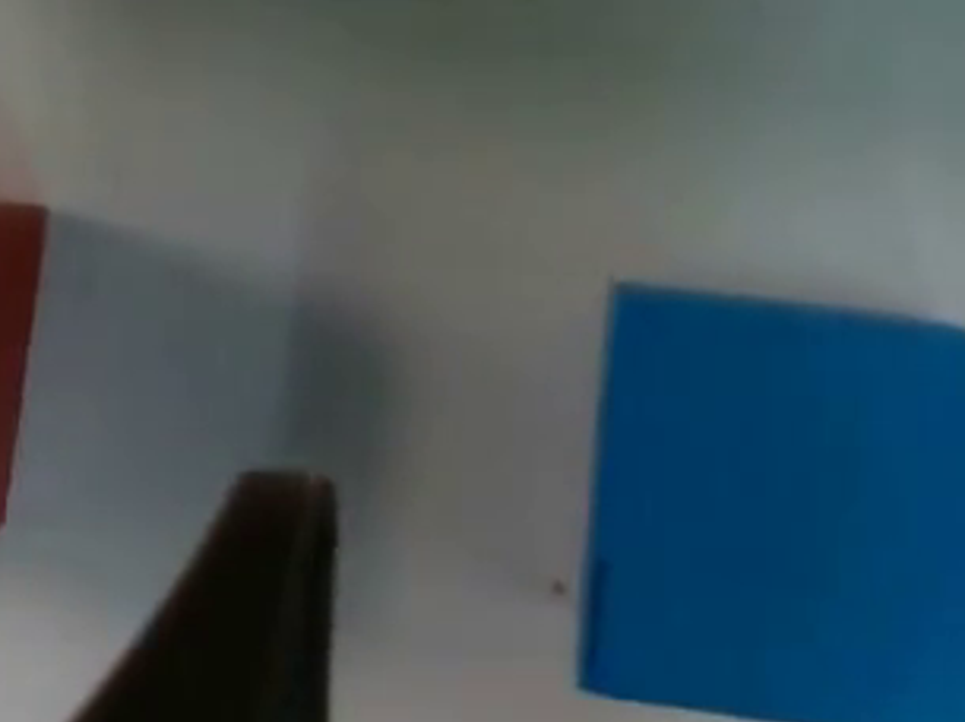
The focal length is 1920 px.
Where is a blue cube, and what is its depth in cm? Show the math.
Position in the image: (792, 511)
Edges: (769, 720), (819, 308)
Size in the image = sqrt((819 - 769)^2 + (720 - 308)^2) = 415 px
Actual size: about 5.0 cm
Distance = focal length * actual size / size in the image = 1920 * 5.0 / 415 = 23.1 cm
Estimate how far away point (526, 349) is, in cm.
28.9
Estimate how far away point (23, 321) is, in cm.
29.0
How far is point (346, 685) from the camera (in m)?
0.288
